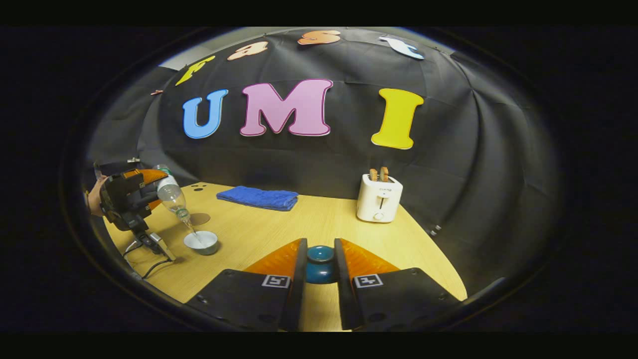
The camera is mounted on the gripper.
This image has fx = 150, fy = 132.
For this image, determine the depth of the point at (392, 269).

Approximately 8.0 cm.

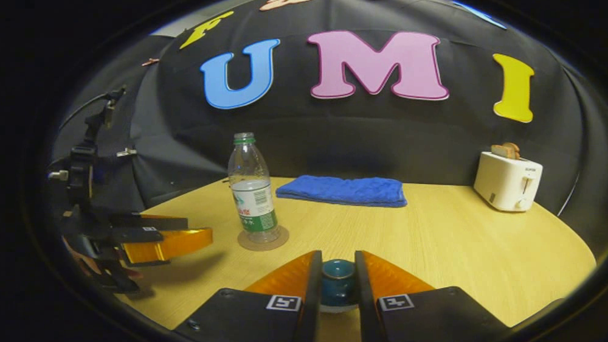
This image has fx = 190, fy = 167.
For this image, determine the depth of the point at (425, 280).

Approximately 15.4 cm.

